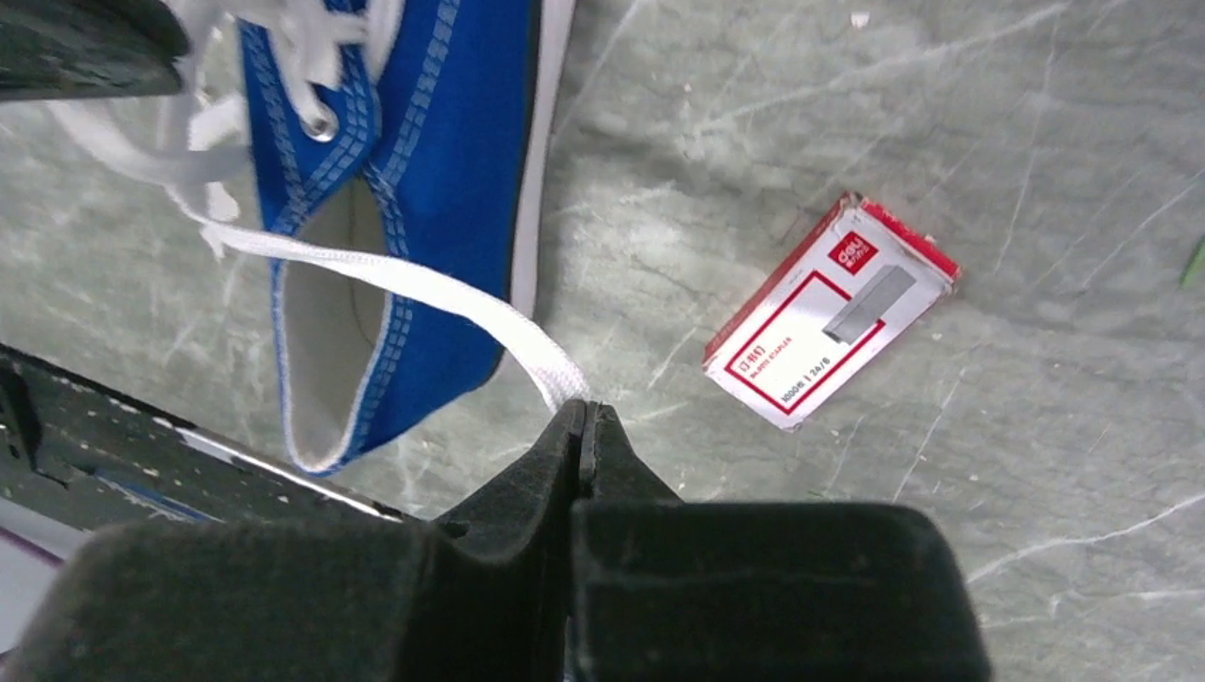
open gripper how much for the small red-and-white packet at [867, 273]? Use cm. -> 3.8
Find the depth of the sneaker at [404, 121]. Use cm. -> 15.4
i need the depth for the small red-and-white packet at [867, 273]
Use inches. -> 6.8
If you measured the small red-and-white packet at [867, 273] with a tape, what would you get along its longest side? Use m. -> 0.071
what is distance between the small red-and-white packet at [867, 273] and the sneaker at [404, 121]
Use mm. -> 131
